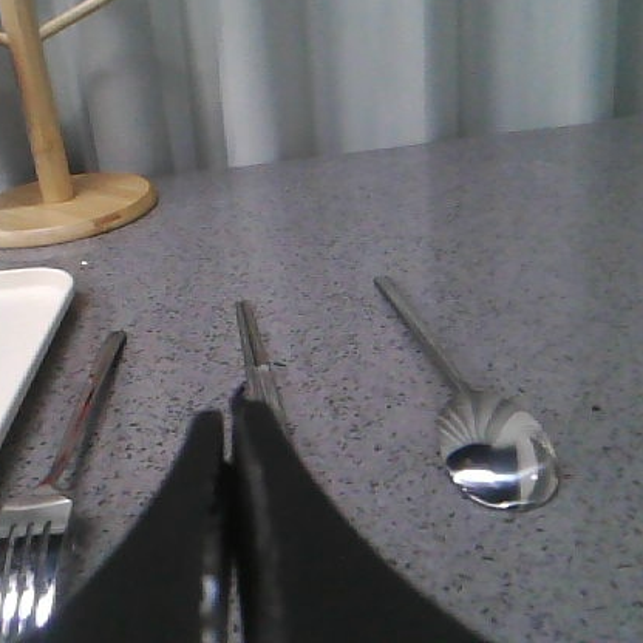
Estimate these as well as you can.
Scanning the image from right to left, would you reach the handle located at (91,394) before or after the gripper?
Answer:
after
Turned upside down by a half turn, would the image show the handle in its left half?
Answer:
no
